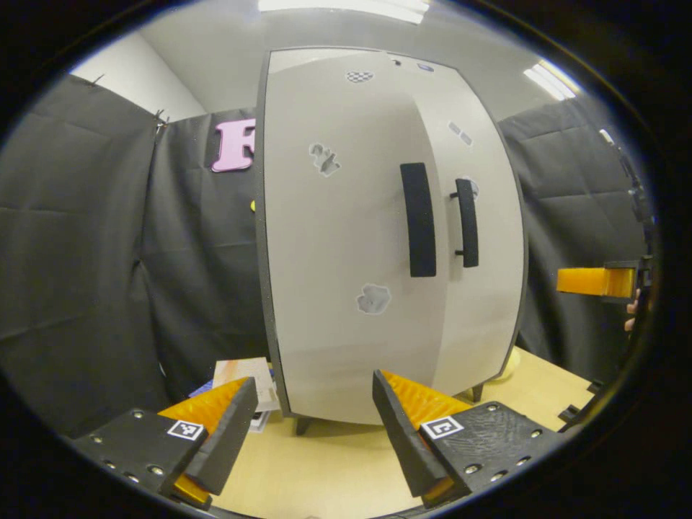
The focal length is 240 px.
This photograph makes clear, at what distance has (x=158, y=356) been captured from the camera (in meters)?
0.65

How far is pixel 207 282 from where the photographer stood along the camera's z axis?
738 millimetres

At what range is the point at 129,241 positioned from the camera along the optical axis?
0.58 m

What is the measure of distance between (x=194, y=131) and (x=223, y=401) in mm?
1132

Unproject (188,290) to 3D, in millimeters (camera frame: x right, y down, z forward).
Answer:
(-590, 133, 716)

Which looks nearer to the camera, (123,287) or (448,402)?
(448,402)

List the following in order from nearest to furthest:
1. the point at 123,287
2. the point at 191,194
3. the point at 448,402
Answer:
the point at 448,402
the point at 123,287
the point at 191,194

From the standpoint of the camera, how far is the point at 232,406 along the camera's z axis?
8.3 cm

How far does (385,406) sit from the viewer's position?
102 mm

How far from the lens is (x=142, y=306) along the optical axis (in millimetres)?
612

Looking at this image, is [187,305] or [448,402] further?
[187,305]

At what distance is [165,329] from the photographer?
0.68 metres

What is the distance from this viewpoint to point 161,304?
0.68m

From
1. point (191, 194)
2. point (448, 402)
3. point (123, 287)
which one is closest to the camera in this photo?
point (448, 402)

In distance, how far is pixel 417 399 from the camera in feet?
0.32

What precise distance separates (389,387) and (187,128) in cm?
121.2

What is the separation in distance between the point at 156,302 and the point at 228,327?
334 mm

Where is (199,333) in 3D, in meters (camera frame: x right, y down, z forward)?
(-0.562, 0.334, 0.723)

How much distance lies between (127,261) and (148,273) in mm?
116

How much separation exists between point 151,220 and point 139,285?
306 mm

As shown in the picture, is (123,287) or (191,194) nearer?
(123,287)

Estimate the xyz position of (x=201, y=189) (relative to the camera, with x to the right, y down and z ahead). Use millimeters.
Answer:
(-554, -318, 734)

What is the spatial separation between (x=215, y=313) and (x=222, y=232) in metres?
0.35
